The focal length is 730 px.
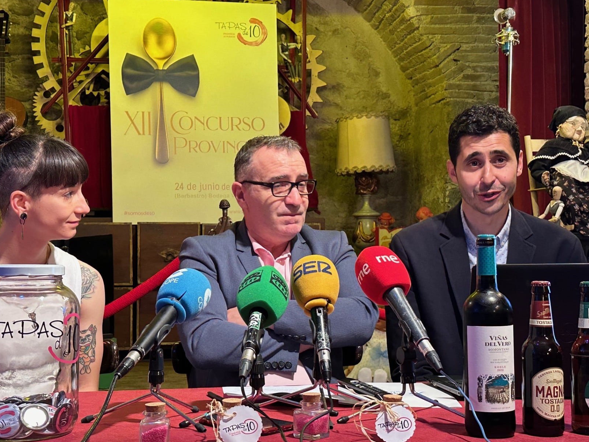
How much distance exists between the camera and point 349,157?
6.67 m

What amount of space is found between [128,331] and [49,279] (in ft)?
15.3

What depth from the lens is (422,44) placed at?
6519mm

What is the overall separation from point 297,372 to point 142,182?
4.18 metres

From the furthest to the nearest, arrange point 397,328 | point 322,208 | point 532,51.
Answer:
point 322,208
point 532,51
point 397,328

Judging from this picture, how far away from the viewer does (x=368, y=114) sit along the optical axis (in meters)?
6.68

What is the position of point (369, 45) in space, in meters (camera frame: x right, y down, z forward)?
(0.74, -1.74, 7.20)

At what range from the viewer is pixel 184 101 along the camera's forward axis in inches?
240

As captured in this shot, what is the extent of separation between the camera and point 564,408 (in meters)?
1.20

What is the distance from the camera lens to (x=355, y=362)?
2140 millimetres

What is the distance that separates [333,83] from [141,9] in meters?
2.02

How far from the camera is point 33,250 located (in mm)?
2024

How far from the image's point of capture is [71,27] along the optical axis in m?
6.35

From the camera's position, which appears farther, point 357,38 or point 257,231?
point 357,38

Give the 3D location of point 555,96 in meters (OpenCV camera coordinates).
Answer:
(1.98, -0.95, 5.51)

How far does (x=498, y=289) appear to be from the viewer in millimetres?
1310

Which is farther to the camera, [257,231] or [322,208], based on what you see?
[322,208]

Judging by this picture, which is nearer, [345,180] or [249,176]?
[249,176]

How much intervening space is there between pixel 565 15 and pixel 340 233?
161 inches

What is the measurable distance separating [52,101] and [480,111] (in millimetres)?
4894

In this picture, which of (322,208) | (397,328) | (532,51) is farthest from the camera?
(322,208)

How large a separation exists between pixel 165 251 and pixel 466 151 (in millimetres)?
3800

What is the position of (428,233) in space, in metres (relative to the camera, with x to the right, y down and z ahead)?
(0.42, 0.04, 2.28)
